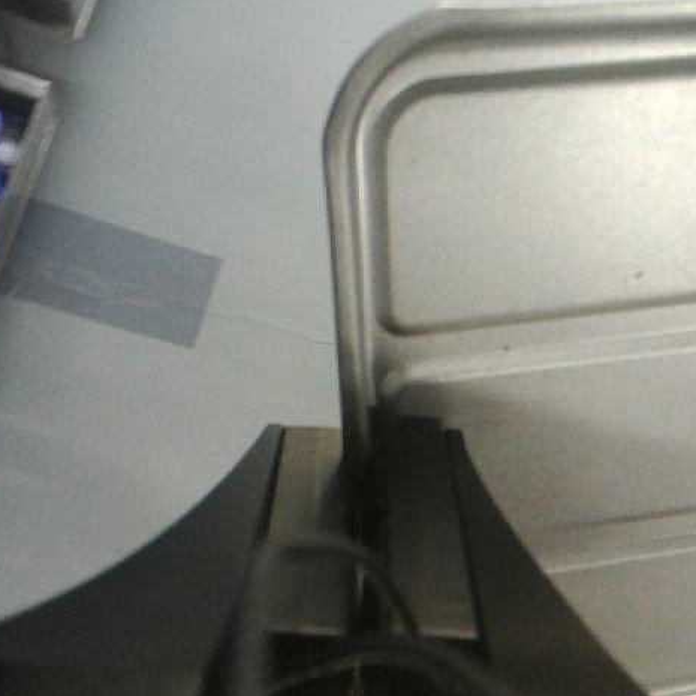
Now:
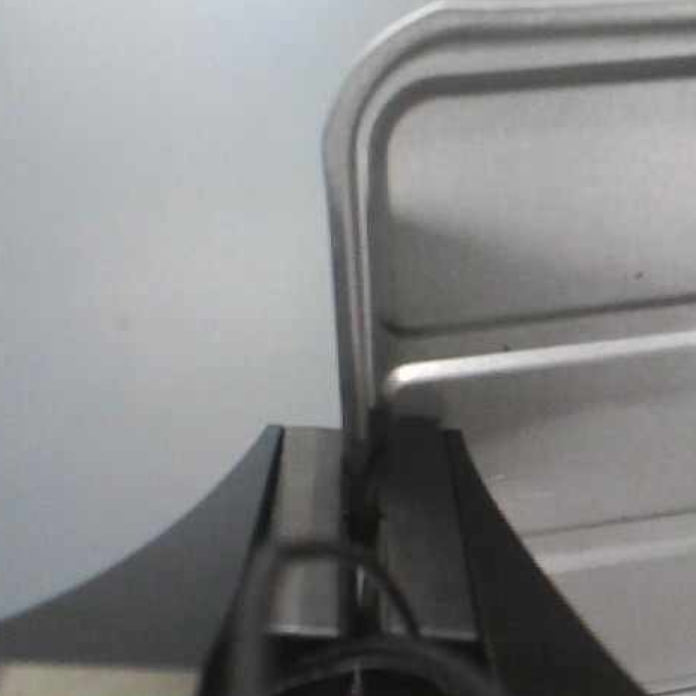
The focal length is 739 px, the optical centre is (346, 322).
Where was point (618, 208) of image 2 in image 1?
[613, 209]
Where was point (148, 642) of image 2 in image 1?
on the gripper
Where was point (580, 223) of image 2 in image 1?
[575, 224]
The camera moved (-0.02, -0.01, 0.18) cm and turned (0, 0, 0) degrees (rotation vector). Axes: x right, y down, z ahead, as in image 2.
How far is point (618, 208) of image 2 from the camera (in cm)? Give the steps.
In image 1: (613, 209)
Lens distortion: small
With the camera's turn undone = (613, 209) rotated by (0, 0, 0) degrees = (613, 209)
Shift in x = 613 − 618 = -5 px, too small to triangulate
Depth ≈ 11.8 cm
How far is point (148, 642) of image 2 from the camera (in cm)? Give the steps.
In image 1: it moves with the camera, so can't triangulate
Depth ≈ 6.0 cm
